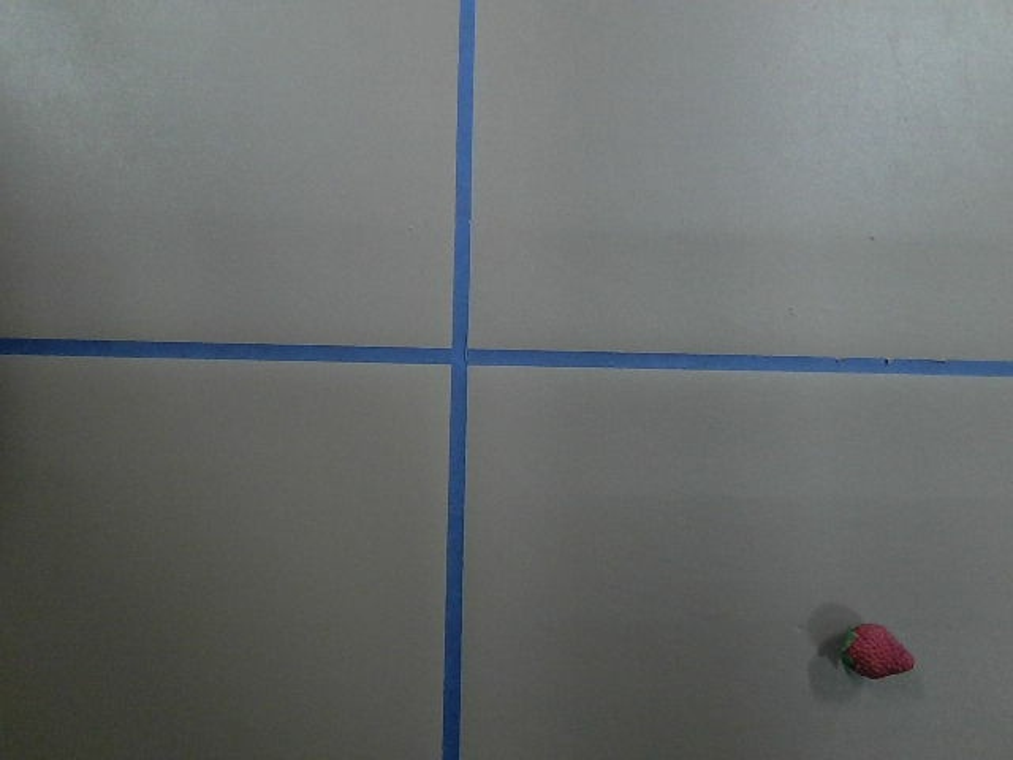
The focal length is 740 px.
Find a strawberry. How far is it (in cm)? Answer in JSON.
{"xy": [876, 653], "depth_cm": 41.1}
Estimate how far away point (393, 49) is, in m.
0.462
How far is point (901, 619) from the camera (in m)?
0.444
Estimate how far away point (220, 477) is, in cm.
43.3
